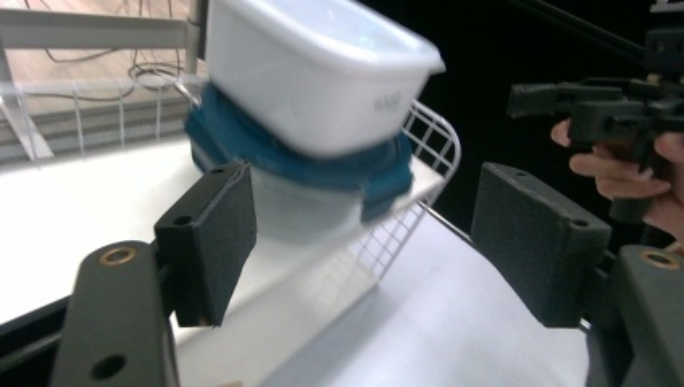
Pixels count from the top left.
Input: By how much does the camera's distance to the surface at (536, 358) exceed its distance to the bowl at pixel (302, 205) (cm)? Reply in plain English.
Output: From the viewpoint, the surface at (536, 358) is farther than the bowl at pixel (302, 205) by approximately 26.8 centimetres.
Input: In terms of depth, which comes first from the camera: the surface at (625, 189) or the surface at (91, 282)? Reply in plain English.
Output: Between the surface at (625, 189) and the surface at (91, 282), the one that comes first in depth is the surface at (91, 282).
Input: Range to the surface at (442, 332) (cm)? Reply in plain English.
Output: From where the picture was taken, the surface at (442, 332) is about 47.1 centimetres away.
Input: What depth would a depth sensor at the camera report for the surface at (452, 23) (cm)? Reply in plain English.
Output: The camera's distance to the surface at (452, 23) comes out to 131.2 centimetres.
Input: What distance separates the surface at (142, 233) from the camera (cm)? Reply in plain English.
Output: The scene depth at the surface at (142, 233) is 21.9 centimetres.
Input: What's the distance to the surface at (199, 279) from the camera position (cm)? Reply in plain English.
Output: The range from the camera to the surface at (199, 279) is 7.6 centimetres.
